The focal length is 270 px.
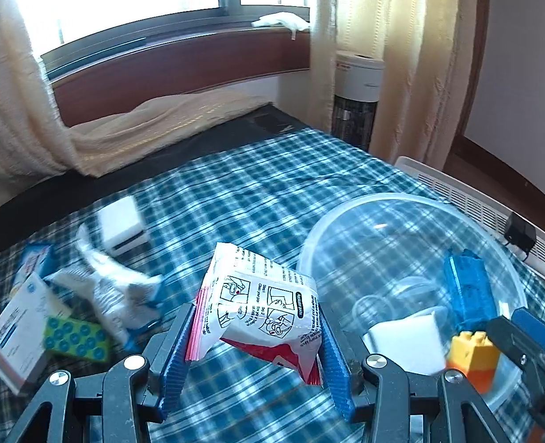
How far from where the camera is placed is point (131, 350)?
0.16 metres

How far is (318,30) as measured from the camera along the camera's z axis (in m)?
0.46

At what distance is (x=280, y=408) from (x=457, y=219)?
0.26 metres

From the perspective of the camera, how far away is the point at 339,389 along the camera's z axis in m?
0.07

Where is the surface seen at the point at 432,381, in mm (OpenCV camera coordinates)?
(52, 49, 64)

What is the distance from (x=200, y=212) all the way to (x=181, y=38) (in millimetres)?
356

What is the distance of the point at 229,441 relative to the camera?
5.32 inches

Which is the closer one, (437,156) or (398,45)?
(398,45)

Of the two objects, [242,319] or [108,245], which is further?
[108,245]

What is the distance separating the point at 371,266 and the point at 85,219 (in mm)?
342

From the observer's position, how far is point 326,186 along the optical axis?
0.33 metres

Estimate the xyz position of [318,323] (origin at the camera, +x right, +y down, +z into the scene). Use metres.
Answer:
(0.018, 0.039, 0.099)

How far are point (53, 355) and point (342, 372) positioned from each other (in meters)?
0.25

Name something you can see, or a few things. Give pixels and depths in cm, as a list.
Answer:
- white printed packet [262,316]: 9.5 cm
- bed [238,211]: 29.7 cm

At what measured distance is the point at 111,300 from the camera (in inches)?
6.56

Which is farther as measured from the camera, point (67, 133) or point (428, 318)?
point (67, 133)

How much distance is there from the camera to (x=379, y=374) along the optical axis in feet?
0.22

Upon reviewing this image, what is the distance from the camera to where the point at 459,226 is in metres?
0.26
